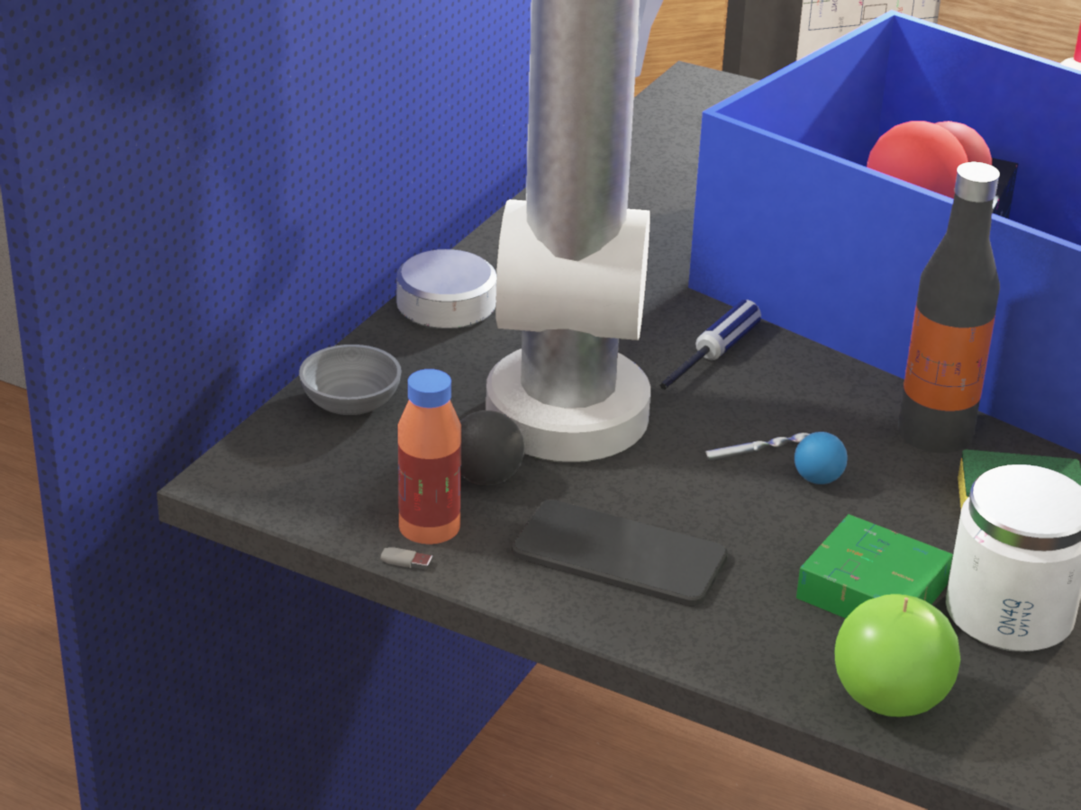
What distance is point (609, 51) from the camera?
4.655 feet

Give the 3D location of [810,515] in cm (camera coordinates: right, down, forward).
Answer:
(20.2, 8.3, 153.7)

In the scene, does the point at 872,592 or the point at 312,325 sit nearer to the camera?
the point at 872,592

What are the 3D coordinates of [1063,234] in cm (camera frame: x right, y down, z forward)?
(48.0, -15.7, 188.7)

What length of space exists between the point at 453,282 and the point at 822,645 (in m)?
0.502

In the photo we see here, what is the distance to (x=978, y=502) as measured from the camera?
4.538 ft

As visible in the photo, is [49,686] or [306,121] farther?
[49,686]

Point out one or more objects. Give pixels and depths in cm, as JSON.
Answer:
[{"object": "plug", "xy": [406, 558], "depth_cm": 146.7}, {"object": "can", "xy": [446, 289], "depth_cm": 173.0}]

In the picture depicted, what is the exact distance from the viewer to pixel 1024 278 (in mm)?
1581

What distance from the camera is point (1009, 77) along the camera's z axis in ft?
6.088

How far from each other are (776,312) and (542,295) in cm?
31.3

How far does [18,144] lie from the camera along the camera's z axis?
141.7 cm

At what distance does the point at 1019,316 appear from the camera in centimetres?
159.9

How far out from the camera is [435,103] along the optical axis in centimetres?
194.3

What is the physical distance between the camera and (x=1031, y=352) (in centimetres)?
160.5

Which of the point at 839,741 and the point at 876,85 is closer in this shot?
the point at 839,741

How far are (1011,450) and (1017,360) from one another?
0.233 feet

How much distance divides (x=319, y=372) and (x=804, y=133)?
0.514 metres
